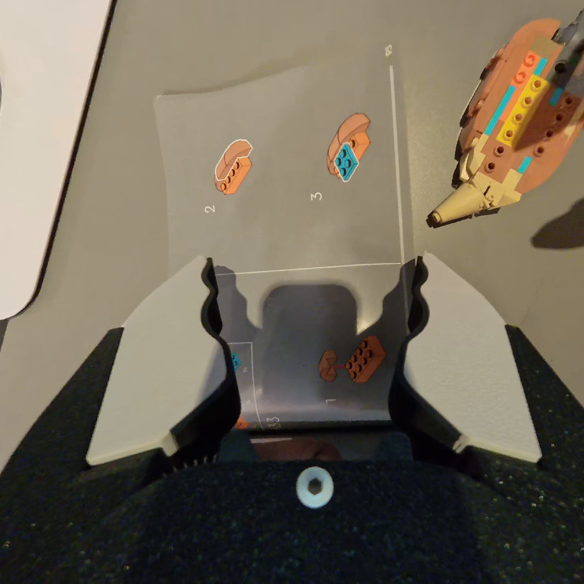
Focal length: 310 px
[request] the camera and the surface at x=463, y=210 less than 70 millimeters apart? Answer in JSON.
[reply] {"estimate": false}
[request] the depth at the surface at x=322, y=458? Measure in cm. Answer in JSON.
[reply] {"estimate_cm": 17.3}
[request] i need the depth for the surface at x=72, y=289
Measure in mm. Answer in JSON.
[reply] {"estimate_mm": 188}
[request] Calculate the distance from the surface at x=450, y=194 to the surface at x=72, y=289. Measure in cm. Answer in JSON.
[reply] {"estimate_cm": 21.3}
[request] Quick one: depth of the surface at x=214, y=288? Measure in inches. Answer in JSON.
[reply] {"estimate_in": 4.8}
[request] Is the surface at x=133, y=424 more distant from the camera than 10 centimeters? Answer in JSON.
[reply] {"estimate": false}
